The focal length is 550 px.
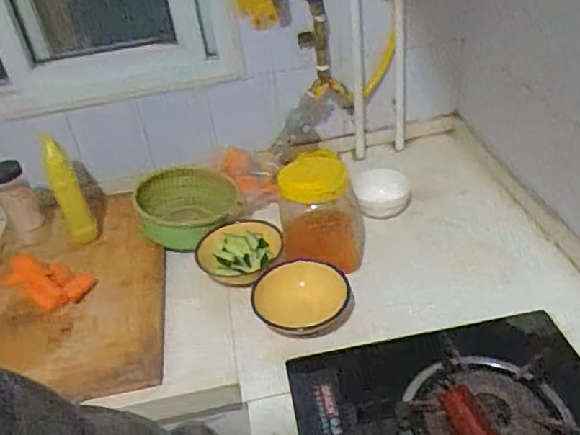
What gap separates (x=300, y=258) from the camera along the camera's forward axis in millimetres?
956

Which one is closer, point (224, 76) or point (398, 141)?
point (224, 76)

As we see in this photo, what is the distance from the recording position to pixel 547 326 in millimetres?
798

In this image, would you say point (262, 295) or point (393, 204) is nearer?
point (262, 295)

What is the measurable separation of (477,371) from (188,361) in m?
0.448

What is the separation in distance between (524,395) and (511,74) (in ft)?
2.741

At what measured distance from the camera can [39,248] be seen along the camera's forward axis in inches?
43.42

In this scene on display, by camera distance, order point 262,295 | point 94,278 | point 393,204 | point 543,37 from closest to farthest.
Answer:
1. point 262,295
2. point 94,278
3. point 393,204
4. point 543,37

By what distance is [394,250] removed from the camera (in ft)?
3.344

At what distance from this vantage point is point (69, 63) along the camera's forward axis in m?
1.132

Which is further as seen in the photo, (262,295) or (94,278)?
(94,278)

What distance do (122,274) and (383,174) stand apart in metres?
0.545

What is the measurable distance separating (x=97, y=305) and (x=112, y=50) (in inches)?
19.40

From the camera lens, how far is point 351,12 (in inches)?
42.93

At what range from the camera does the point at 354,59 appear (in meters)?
1.181

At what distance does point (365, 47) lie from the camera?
117.3cm

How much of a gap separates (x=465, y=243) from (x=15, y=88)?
0.942 metres

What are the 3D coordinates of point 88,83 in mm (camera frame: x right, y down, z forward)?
(-417, -278, 1145)

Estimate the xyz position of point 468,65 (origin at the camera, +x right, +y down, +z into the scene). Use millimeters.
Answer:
(418, -356, 1292)

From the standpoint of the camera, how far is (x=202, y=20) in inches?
71.84

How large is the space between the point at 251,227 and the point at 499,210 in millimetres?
463

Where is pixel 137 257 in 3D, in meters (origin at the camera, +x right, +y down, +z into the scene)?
(-0.291, 0.077, 1.058)

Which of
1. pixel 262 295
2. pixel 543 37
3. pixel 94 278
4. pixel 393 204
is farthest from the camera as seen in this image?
pixel 543 37
